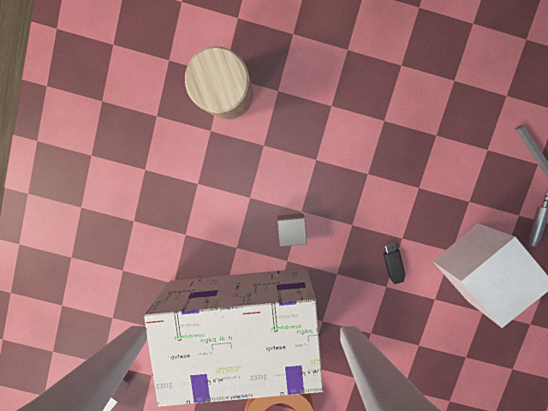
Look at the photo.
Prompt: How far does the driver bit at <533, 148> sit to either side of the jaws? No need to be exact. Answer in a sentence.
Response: I'd say 217 mm to the right.

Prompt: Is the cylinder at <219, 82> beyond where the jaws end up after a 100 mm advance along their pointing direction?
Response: no

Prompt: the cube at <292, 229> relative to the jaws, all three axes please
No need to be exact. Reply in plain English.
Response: To get to the cube at <292, 229>: 29 mm to the right, 20 mm up and 130 mm forward.

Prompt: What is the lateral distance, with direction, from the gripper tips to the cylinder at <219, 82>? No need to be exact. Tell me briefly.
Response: Approximately 19 mm to the left.

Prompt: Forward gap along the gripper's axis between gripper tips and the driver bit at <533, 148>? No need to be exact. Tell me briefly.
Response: Approx. 141 mm.

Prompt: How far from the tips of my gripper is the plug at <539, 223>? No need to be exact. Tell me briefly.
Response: About 268 mm from the plug at <539, 223>.

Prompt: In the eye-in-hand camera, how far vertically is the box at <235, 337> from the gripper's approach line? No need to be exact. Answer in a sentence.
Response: Nudge it 44 mm down.

